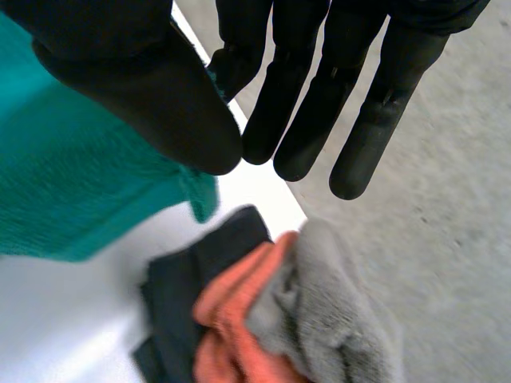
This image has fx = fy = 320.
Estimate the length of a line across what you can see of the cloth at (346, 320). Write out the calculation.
Actual size ≈ 12.3 cm
Edge pixels: (275, 273), (400, 356)
Apparent size = √((400 − 275)² + (356 − 273)²) = 150 px
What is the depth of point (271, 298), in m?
0.250
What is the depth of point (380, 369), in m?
0.193
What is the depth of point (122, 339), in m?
0.274
